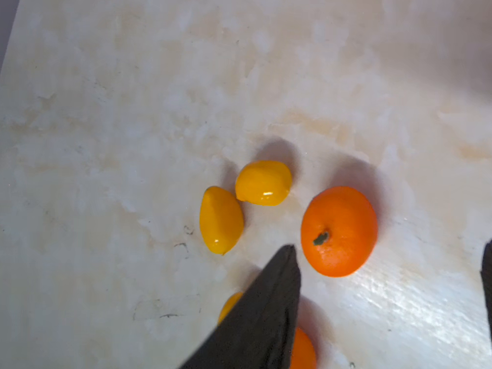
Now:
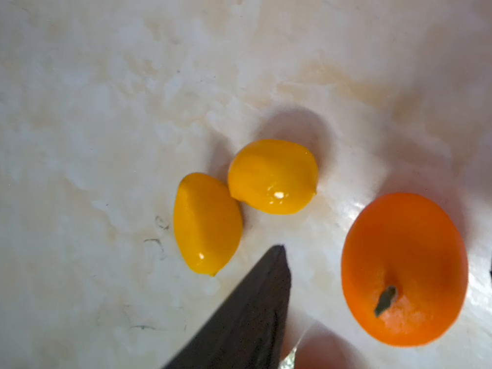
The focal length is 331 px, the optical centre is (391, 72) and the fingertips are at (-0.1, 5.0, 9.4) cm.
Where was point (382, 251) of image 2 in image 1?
[322, 214]
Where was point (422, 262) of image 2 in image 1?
[345, 219]
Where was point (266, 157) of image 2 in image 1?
[261, 168]
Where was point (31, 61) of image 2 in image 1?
[104, 122]
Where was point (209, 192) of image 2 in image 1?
[223, 197]
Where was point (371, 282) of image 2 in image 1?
[313, 230]
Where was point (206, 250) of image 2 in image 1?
[220, 235]
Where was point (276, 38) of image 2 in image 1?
[267, 96]
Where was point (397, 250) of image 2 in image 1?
[331, 213]
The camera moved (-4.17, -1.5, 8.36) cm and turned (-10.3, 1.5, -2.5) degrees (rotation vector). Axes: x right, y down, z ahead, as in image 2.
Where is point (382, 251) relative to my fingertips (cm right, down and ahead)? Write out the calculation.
Same point in image 1: (322, 214)
Lens distortion: small
With the camera's turn undone = (322, 214) rotated by (10.3, -1.5, 2.5) degrees = (312, 145)
Shift in y = 145 - 251 = -106 px
Pixels from centre = 145 - 72 = 73 px
Depth = (focal length × move down - pixels from centre × move ahead) / shift = (331 × (-1.5) - 73 × 8.36) / (-106) = (-496.5 - 610.28) / (-106) = -1106.78 / (-106) = 10.4 cm
Right of the camera ≈ -0.3 cm
Down from the camera ≈ 5.3 cm
From the fingertips = (right, down, depth) - fingertips = (-0.3, 5.3, 10.4) - (-0.1, 5.0, 9.4) = (-0.2, 0.3, 1.0) cm
Would closing now pinch that exact spot? maybe
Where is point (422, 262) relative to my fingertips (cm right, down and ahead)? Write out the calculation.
Same point in image 1: (345, 219)
Lens distortion: small
With the camera's turn undone = (345, 219) rotated by (10.3, -1.5, 2.5) degrees = (334, 151)
Shift in y = 151 - 262 = -111 px
Pixels from centre = 151 - 72 = 79 px
Depth = (focal length × move down - pixels from centre × move ahead) / shift = (331 × (-1.5) - 79 × 8.36) / (-111) = (-496.5 - 660.44) / (-111) = -1156.94 / (-111) = 10.4 cm
Right of the camera ≈ 1.0 cm
Down from the camera ≈ 5.6 cm
From the fingertips = (right, down, depth) - fingertips = (1.0, 5.6, 10.4) - (-0.1, 5.0, 9.4) = (1.1, 0.6, 1.0) cm
Would closing now pinch that exact spot? maybe
